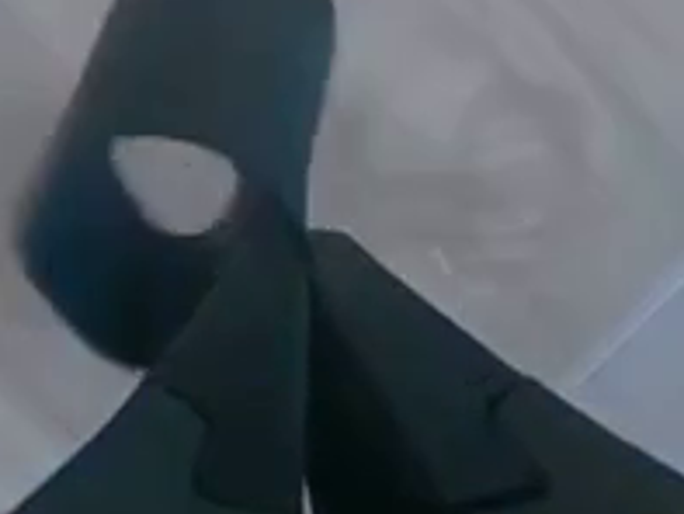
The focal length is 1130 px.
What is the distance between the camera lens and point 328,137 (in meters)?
0.181

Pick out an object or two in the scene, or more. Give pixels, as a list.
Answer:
- black rubber band (171, 158)

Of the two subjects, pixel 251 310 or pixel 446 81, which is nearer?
pixel 251 310

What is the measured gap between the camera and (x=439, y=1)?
0.178 meters

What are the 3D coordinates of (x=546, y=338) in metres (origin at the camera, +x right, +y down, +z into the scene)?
(0.031, 0.012, 0.190)

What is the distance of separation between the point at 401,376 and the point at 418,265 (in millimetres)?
108

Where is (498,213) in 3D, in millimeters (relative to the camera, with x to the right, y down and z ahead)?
(24, -7, 186)

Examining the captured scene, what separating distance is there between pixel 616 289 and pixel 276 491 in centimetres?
13.4

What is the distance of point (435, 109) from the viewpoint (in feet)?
0.596

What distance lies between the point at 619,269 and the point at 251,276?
0.107m

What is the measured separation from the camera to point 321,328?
0.088 m

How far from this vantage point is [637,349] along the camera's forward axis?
0.193 m

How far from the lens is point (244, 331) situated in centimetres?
8.4

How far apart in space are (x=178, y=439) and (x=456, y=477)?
0.052 feet

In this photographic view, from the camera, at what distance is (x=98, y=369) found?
0.185 meters

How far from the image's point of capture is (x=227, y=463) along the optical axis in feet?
0.216

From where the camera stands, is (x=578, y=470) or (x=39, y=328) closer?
(x=578, y=470)
